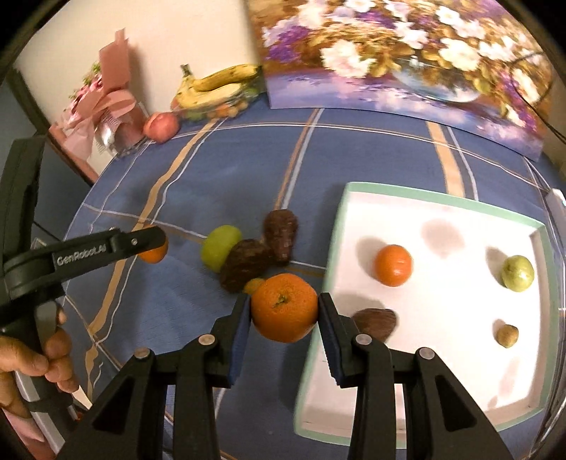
> Moving a pointer rightward across the image, is the wrinkled brown fruit at (374, 322) reached after the round orange at (284, 308)?
yes
> With equal real widths, which would appear narrower in the image: the wrinkled brown fruit at (374, 322) or the smooth green fruit at (220, 247)?
the smooth green fruit
> Held up as a printed transparency and seen from its reverse side, which side of the round orange at (284, 308) would the wrinkled brown fruit at (374, 322) be on, left or right?
left
